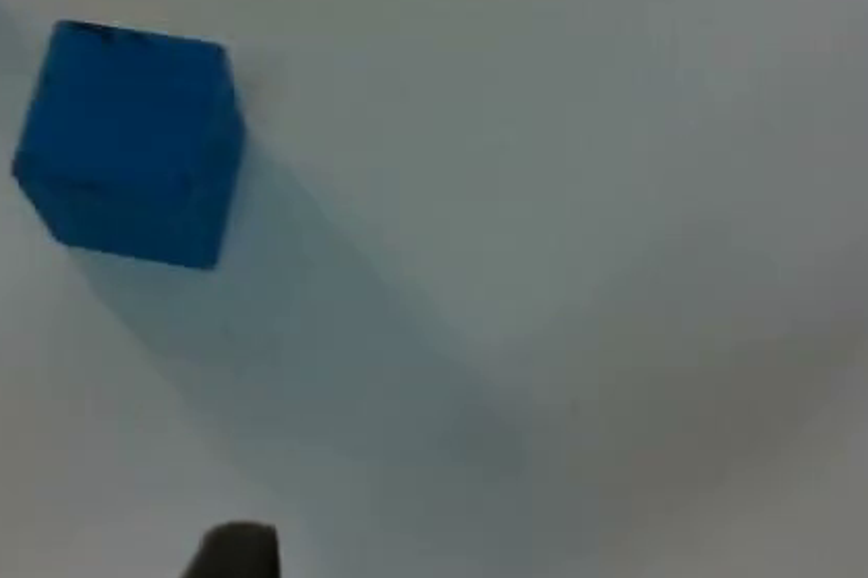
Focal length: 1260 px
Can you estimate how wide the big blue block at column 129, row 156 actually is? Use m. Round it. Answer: 0.06 metres or so.
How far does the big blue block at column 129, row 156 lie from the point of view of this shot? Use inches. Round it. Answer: Maybe 13 inches.
